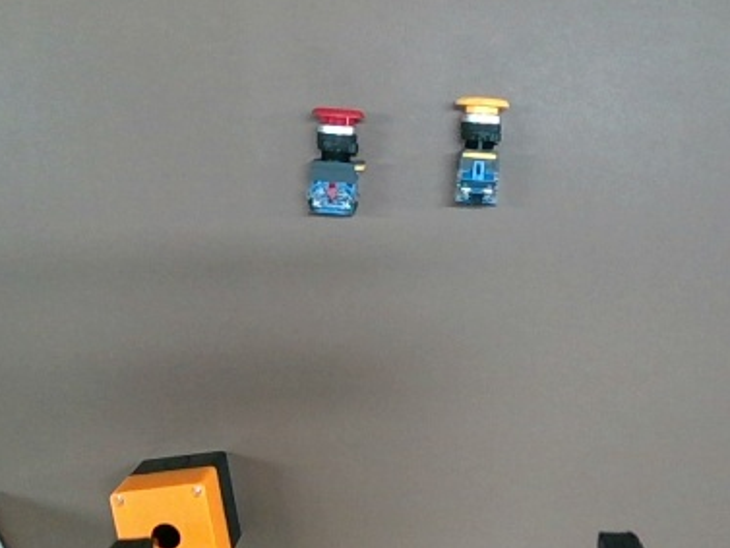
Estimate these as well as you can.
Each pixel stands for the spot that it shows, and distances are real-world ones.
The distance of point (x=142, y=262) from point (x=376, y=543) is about 29.6 centimeters.
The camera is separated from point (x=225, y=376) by 60.9 centimeters.
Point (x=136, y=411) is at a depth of 61.9 centimeters.
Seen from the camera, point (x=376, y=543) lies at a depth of 62.1 centimeters.
